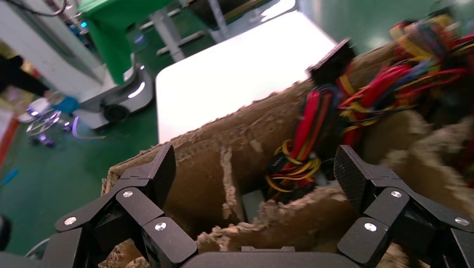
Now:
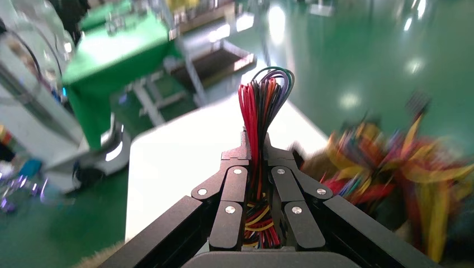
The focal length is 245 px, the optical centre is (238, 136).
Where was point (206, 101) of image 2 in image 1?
[228, 35]
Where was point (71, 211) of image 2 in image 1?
[103, 146]
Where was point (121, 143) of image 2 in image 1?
[142, 82]
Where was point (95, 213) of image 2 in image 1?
[124, 148]
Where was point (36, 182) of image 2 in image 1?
[67, 119]
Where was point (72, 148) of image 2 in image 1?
[97, 86]
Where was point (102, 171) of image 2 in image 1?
[126, 108]
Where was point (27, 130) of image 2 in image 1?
[53, 67]
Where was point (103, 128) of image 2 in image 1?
[125, 64]
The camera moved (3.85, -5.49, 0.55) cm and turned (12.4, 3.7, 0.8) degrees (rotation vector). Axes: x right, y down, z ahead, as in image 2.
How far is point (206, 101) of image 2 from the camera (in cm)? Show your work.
Same point in image 1: (228, 35)
Lens distortion: small
Corrected for the turn = (228, 35) rotated by (-12.4, -3.7, -0.8) degrees = (212, 93)
Shift in y = 93 − 101 = -8 px, too small to triangulate
Estimated depth ≈ 156.2 cm
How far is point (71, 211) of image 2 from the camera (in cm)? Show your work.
Same point in image 1: (103, 146)
Lens distortion: small
Corrected for the turn = (103, 146) rotated by (-12.4, -3.7, -0.8) degrees = (77, 204)
Shift in y = 204 − 211 = -7 px, too small to triangulate
Estimated depth ≈ 173.2 cm
